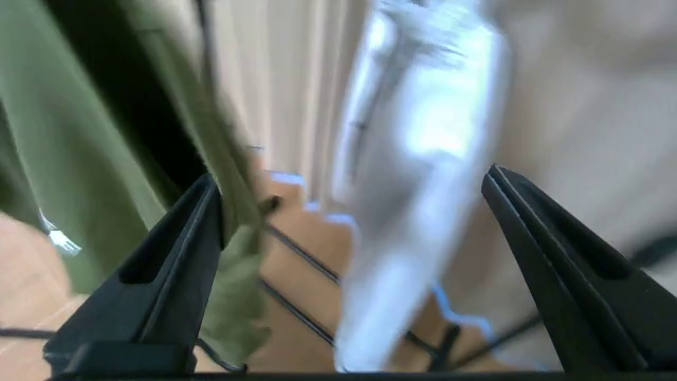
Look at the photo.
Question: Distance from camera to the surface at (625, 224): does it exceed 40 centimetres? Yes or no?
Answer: Yes.

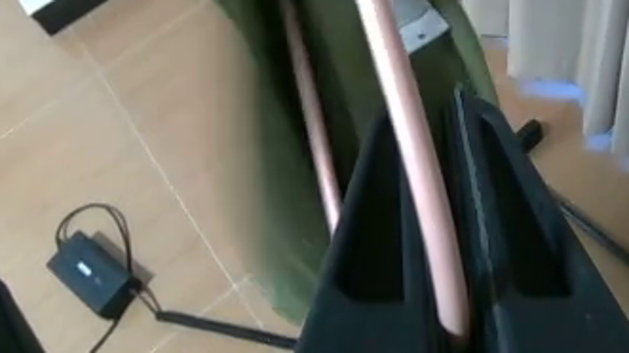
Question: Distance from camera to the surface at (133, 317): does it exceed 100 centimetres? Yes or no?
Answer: Yes.

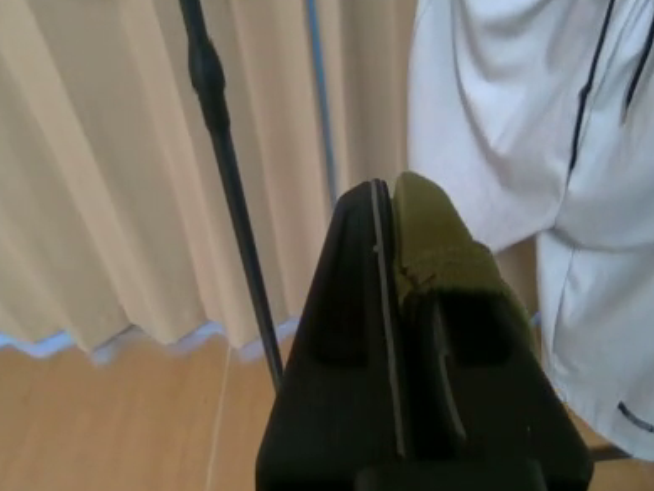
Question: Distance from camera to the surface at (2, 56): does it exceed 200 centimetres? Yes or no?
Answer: No.

